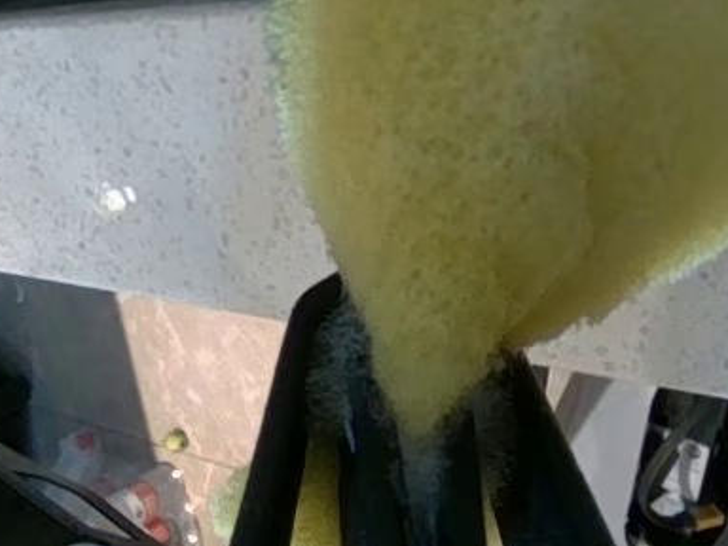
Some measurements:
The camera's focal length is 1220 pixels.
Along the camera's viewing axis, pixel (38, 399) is 2263 mm out.
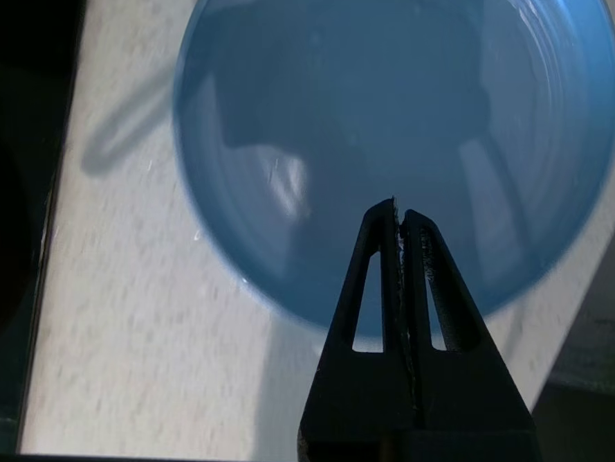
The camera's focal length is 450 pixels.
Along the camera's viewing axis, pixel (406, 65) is 212 mm out.
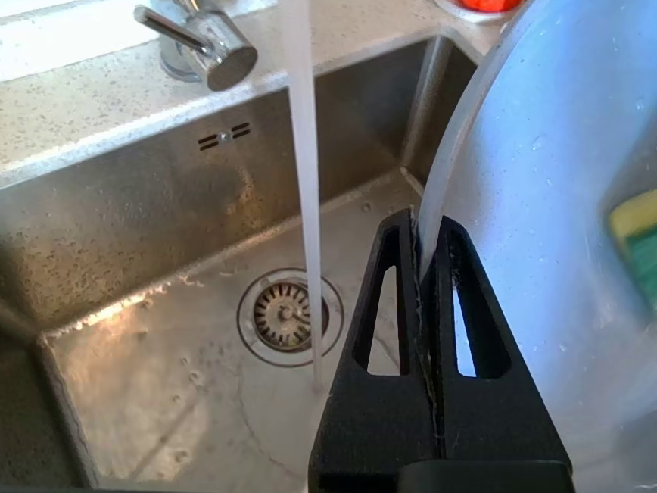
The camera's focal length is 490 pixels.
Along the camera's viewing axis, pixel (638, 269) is 180 mm out.
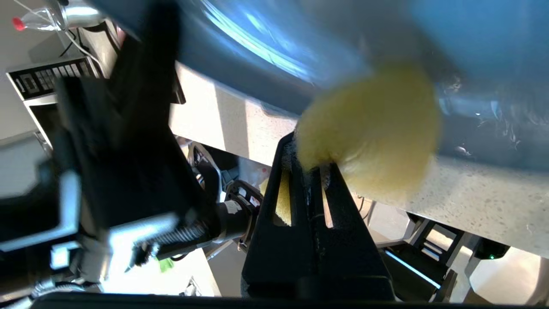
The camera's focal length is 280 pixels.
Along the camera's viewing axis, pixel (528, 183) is 220 mm out.
